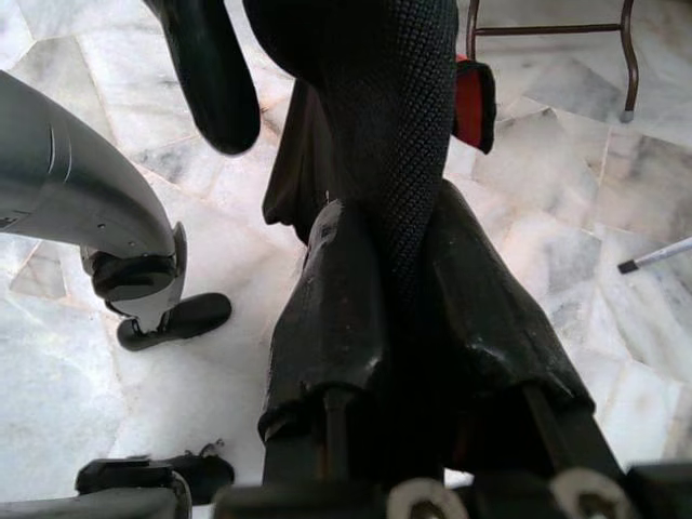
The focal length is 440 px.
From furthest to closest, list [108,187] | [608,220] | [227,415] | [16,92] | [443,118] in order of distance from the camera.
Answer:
[608,220] → [227,415] → [108,187] → [16,92] → [443,118]

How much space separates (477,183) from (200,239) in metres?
0.62

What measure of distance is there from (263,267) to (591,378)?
2.255 feet

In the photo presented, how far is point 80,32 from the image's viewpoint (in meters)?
0.97

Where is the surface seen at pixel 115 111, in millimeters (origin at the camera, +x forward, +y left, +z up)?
(916, 487, 302)

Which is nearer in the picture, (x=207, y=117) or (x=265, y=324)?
(x=207, y=117)

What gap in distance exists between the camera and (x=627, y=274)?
0.96 metres

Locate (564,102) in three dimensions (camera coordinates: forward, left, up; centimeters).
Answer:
(112.1, -56.8, 39.6)

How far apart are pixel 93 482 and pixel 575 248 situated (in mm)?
963

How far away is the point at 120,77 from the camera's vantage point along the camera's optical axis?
0.95 metres

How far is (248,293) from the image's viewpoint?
31.91 inches

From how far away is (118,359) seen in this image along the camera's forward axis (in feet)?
2.41

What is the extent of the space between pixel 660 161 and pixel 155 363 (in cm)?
124.2

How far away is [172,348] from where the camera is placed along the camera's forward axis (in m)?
0.75

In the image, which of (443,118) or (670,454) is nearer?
(443,118)

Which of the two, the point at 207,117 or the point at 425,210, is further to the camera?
the point at 207,117

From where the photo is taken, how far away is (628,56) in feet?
3.50

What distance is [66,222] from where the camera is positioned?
1.023ft

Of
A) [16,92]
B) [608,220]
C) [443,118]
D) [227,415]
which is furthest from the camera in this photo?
[608,220]

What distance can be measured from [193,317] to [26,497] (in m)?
0.35

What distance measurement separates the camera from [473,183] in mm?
994

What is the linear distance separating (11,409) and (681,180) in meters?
1.48

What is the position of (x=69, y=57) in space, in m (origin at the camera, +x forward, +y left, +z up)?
(0.948, 0.604, 0.432)
